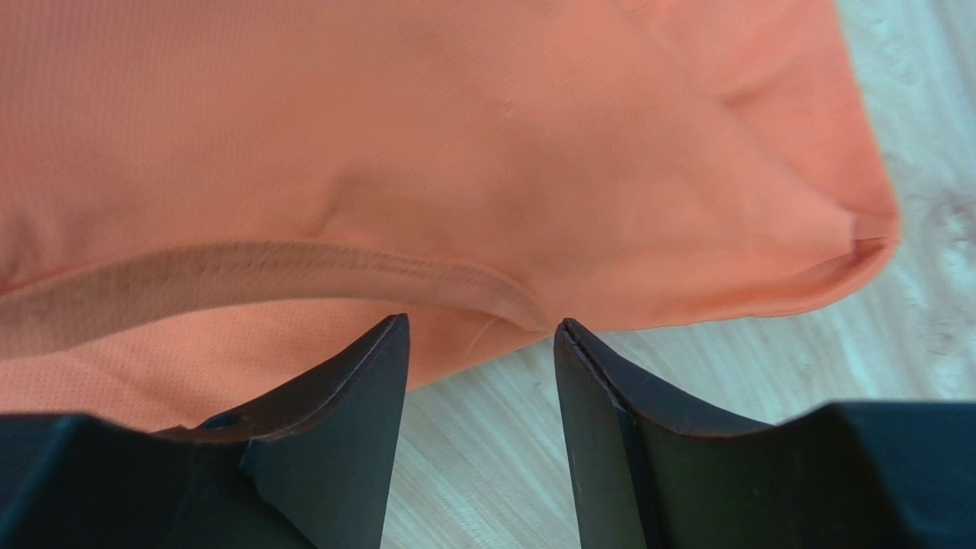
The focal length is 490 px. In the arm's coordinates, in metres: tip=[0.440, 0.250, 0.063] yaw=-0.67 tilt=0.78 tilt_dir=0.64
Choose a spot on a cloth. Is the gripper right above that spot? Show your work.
Cloth: pixel (296, 168)
Spot straight below the gripper: (460, 310)
Gap right in the image ~ -0.053 m
Gap up in the image ~ 0.050 m
Image right, in the arm's axes = (cos(yaw), sin(yaw)) = (cos(-0.67), sin(-0.67)) = (0.784, -0.621)
Image up, in the arm's axes = (-sin(yaw), cos(yaw)) = (0.621, 0.784)
Move = gap right * image right + gap up * image up = -0.053 * (0.784, -0.621) + 0.050 * (0.621, 0.784) = (-0.011, 0.072) m
Target = tip + move = (0.440, 0.250) + (-0.011, 0.072) = (0.429, 0.322) m
Distance to move = sqrt((-0.011)**2 + 0.072**2) = 0.073 m
Lined up (within 0.02 m)? 0.073 >= 0.02, so no
